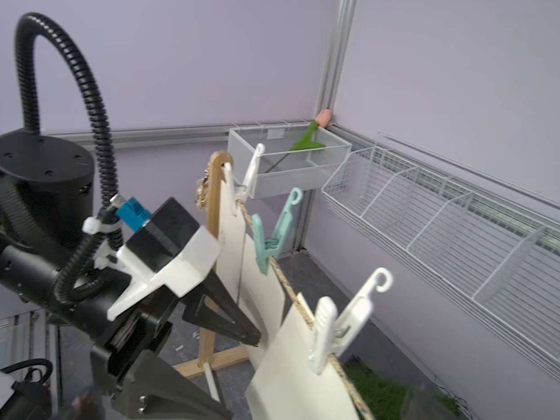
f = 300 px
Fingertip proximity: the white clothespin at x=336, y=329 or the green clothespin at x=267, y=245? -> The white clothespin
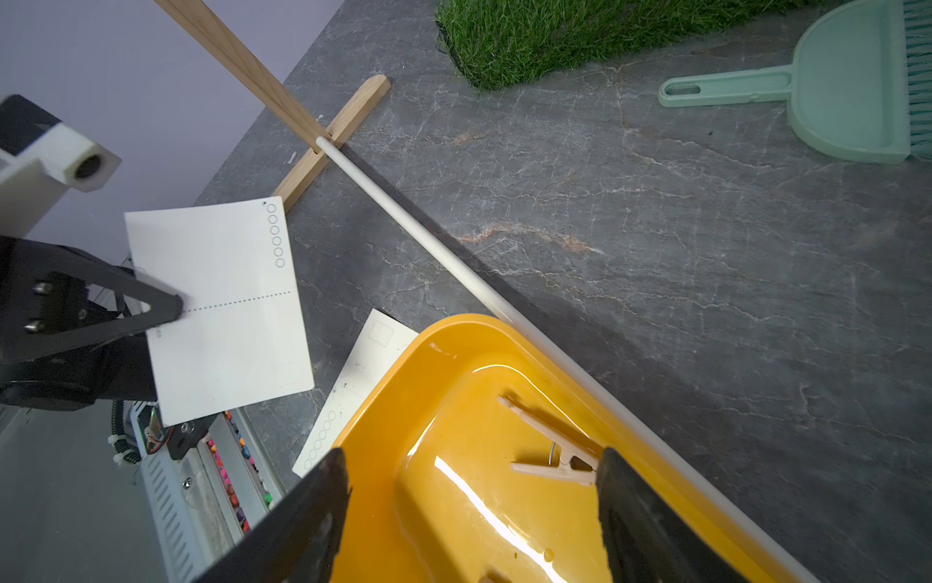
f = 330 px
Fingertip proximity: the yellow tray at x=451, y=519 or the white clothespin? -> The white clothespin
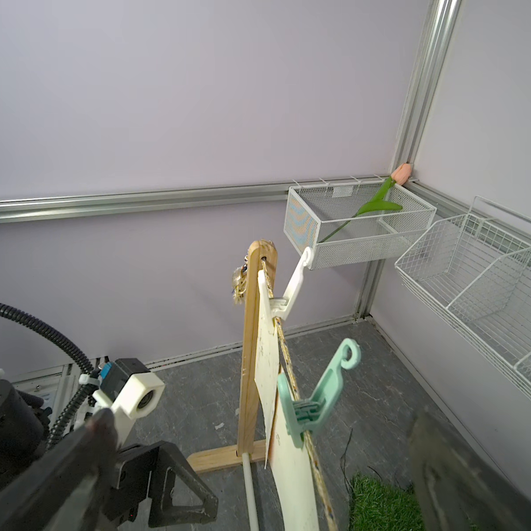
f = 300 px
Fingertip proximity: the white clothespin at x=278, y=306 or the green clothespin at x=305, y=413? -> The green clothespin
